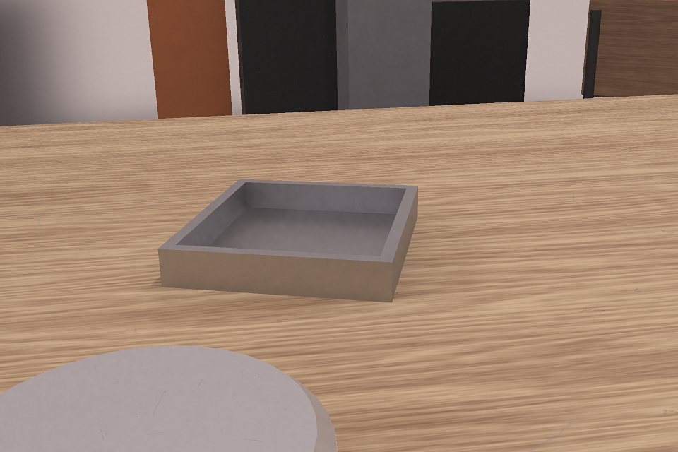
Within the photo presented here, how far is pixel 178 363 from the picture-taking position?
182 millimetres

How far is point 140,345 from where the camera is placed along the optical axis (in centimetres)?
26.4

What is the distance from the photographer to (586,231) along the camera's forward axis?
0.37 meters

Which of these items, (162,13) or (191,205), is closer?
(191,205)

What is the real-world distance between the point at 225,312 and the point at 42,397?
0.12 meters

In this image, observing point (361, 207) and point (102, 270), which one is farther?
point (361, 207)

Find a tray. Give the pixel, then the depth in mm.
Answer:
[299, 229], 366 mm

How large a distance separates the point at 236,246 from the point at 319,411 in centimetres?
18.9

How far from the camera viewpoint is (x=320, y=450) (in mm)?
150

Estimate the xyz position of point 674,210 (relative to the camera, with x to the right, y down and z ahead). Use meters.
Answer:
(0.177, -0.008, 0.393)

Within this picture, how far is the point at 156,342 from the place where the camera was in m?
0.27

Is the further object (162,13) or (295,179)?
(162,13)

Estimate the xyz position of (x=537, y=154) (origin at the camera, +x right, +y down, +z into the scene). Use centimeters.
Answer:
(13.7, -4.9, 51.2)

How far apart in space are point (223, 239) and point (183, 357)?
0.567 feet

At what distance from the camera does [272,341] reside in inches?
10.42

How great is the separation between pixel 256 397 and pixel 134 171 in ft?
1.15

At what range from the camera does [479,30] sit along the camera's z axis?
329.4 centimetres

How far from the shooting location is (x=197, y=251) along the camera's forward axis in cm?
30.2
